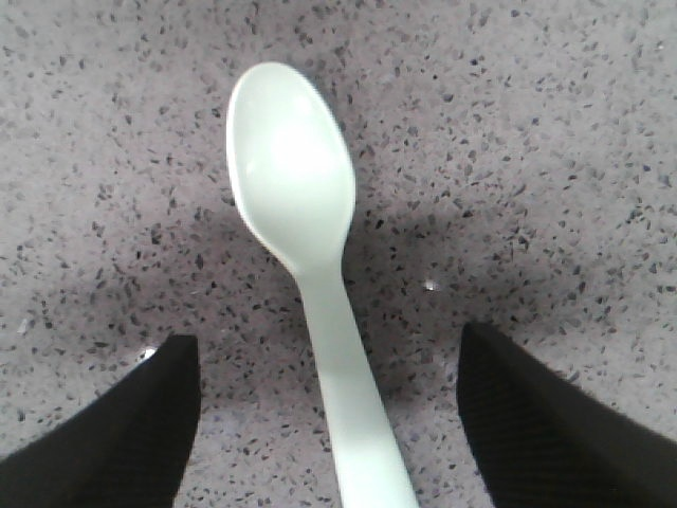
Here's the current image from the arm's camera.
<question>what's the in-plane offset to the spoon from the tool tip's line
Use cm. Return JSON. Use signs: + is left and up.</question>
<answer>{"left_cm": 0.9, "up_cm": 3.6}</answer>
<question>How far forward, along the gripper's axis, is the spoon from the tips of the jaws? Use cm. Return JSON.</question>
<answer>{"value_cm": 3.8}</answer>
